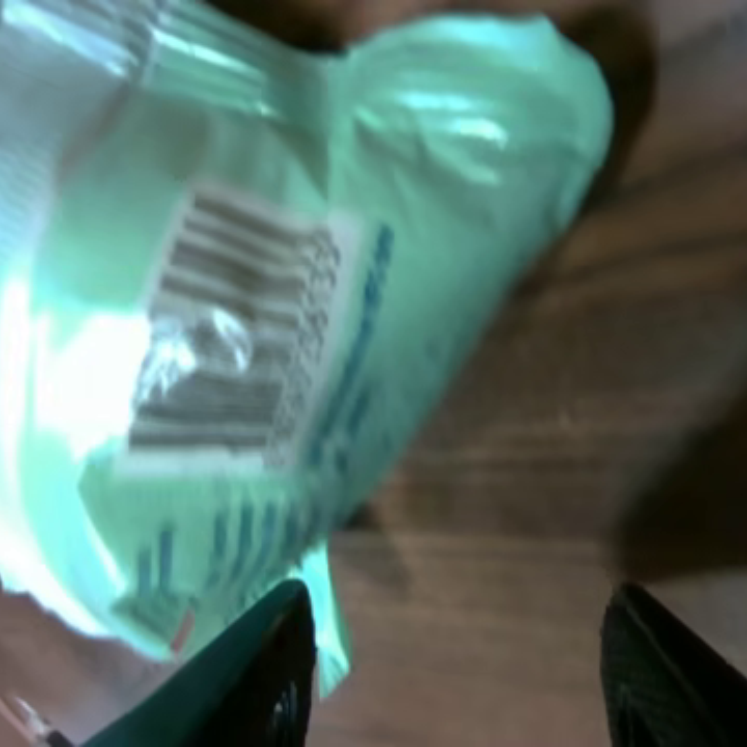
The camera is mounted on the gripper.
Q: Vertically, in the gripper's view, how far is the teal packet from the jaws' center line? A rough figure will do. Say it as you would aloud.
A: Fifty-seven millimetres up
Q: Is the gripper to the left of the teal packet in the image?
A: No
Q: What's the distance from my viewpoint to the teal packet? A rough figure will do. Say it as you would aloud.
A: Sixty-four millimetres
